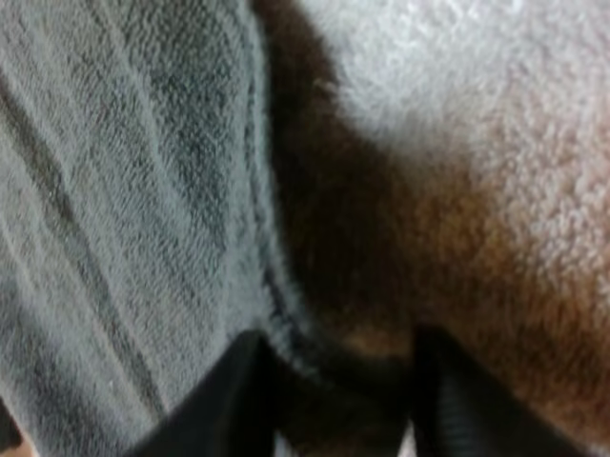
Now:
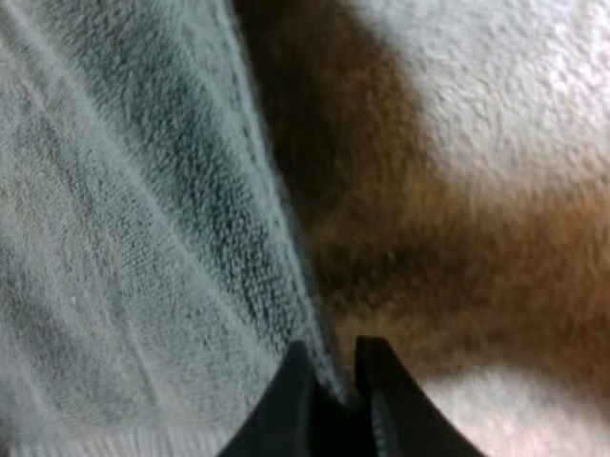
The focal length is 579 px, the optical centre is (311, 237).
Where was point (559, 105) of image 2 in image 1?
[594, 218]
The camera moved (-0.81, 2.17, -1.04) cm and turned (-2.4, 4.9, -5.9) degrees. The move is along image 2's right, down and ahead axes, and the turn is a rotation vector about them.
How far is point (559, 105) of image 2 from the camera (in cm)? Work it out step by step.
Same point in image 1: (594, 218)
Lens distortion: small
Without the rotation = (594, 218) rotated by (2.4, -4.9, 5.9) degrees = (537, 221)
Parallax in y = 221 - 105 = 116 px
Pixels from centre = 221 - 237 = -16 px
Depth = (focal length * move down - pixels from centre * move ahead) / parallax = (579 * 2.17 - (-16) * (-1.04)) / 116 = (1256.43 - 16.64) / 116 = 1239.79 / 116 = 10.7 cm
